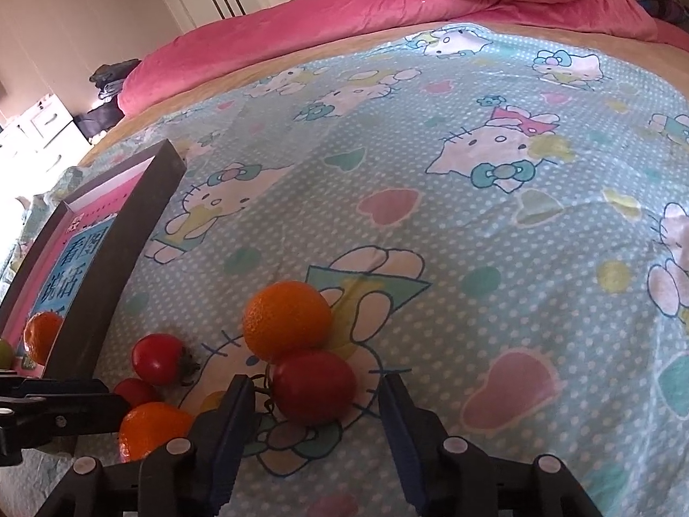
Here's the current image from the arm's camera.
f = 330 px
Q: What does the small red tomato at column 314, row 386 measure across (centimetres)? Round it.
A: about 3 cm
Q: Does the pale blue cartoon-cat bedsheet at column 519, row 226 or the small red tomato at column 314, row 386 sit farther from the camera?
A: the pale blue cartoon-cat bedsheet
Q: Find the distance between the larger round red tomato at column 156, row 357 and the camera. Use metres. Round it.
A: about 0.15 m
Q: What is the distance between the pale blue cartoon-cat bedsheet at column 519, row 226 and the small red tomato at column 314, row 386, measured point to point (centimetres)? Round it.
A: about 12 cm
